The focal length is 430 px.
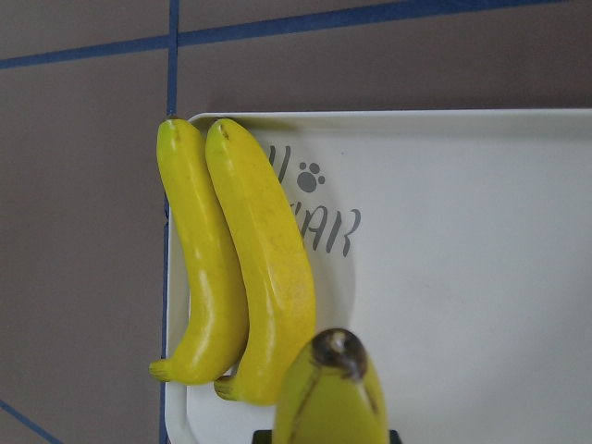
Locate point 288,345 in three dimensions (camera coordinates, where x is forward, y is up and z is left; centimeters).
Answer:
(25.3, -7.1, 0.5)

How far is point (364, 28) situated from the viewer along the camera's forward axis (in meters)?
0.245

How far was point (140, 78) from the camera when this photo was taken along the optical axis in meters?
0.347

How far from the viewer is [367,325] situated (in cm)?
25.6

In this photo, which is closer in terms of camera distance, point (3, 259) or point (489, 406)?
point (489, 406)

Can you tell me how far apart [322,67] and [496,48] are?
0.318 feet

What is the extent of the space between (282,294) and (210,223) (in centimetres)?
6.6

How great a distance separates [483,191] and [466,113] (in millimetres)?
40

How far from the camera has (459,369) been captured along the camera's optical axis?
0.229 meters

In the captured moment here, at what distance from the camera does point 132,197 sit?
1.190 ft

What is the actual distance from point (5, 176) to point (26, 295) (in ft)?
0.438

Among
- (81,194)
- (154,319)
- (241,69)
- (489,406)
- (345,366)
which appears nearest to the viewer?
(345,366)

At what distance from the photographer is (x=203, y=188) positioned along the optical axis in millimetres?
273

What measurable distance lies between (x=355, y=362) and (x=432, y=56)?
0.543 feet

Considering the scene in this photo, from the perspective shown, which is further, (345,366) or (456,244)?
(456,244)

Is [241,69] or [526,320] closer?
[526,320]

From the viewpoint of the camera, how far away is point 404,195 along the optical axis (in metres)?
0.239

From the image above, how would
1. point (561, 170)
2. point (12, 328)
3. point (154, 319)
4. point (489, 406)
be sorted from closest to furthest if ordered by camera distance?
point (561, 170)
point (489, 406)
point (154, 319)
point (12, 328)

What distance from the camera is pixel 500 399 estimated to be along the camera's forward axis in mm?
219

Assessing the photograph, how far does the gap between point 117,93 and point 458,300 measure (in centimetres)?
31.2

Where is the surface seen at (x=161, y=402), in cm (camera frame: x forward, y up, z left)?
(36.2, -15.1, 11.4)

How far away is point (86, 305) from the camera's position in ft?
1.344

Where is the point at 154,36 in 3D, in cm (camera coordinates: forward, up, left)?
(33.5, 14.7, 11.1)
